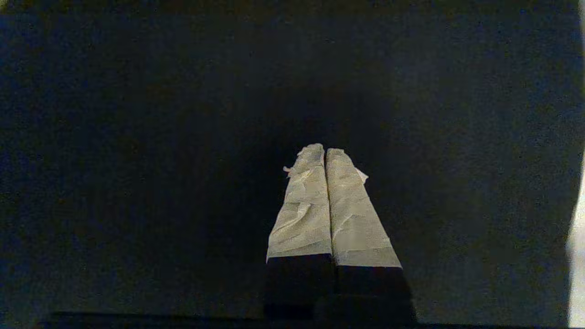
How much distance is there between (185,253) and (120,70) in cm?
14.7

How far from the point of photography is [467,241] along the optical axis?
223 millimetres

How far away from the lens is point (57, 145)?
22.7 centimetres

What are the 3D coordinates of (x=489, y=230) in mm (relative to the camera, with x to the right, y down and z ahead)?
(148, 47, 224)

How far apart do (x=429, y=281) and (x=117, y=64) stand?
28.7cm

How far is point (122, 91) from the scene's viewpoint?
0.226 metres

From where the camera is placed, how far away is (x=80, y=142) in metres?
0.227

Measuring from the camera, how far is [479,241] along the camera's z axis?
223 mm

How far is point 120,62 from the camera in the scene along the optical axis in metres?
0.224

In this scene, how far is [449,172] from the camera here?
8.79 inches

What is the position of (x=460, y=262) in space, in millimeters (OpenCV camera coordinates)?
(126, 70, 223)

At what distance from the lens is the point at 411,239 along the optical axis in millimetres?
221

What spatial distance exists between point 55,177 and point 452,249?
306mm

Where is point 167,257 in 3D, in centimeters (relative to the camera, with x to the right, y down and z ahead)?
(-9.6, 6.8, 22.6)

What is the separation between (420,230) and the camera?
0.221 m

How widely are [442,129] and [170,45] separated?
216mm
